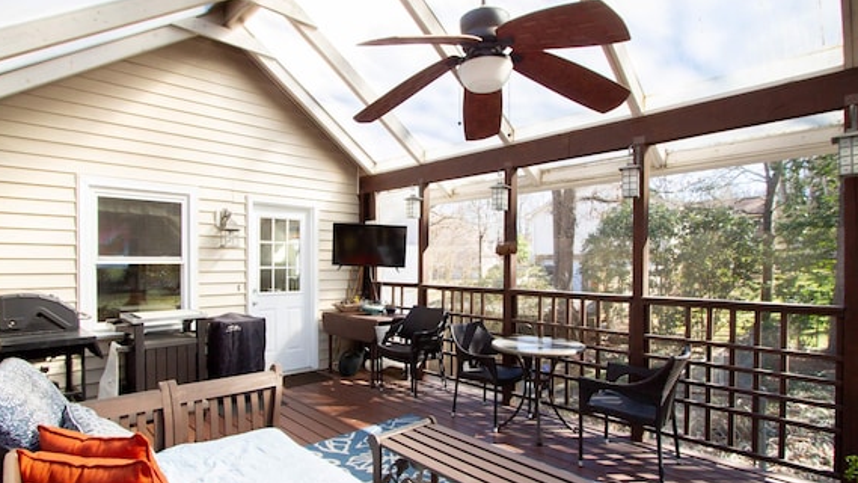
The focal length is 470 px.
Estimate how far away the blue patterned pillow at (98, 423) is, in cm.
176.9
